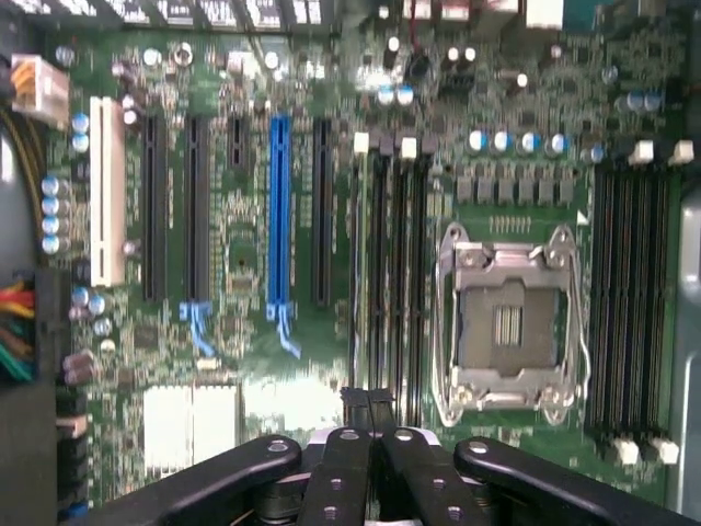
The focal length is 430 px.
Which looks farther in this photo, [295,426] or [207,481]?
[295,426]

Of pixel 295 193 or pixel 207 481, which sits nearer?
pixel 207 481

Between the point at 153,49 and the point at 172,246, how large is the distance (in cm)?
9.7

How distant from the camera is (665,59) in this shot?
0.725ft

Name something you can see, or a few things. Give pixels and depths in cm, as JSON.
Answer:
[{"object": "motherboard", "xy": [218, 330], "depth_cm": 21.7}]

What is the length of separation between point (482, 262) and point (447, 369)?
0.189 feet

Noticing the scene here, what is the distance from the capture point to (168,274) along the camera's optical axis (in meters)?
0.215

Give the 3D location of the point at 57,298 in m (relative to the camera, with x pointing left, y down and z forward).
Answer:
(0.138, 0.014, 0.201)

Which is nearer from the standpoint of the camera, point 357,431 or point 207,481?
point 207,481

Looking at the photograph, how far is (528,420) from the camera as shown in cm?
22.5

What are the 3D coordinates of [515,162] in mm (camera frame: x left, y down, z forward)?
(-85, -54, 219)

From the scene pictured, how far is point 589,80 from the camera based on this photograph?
8.65 inches

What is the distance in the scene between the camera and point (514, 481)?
0.090 meters

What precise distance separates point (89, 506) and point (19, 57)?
0.217 m

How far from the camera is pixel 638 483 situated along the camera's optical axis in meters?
0.230

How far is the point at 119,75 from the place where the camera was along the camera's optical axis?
0.200 meters

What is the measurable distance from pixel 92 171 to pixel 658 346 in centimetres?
29.5

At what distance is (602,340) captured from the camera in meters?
0.222
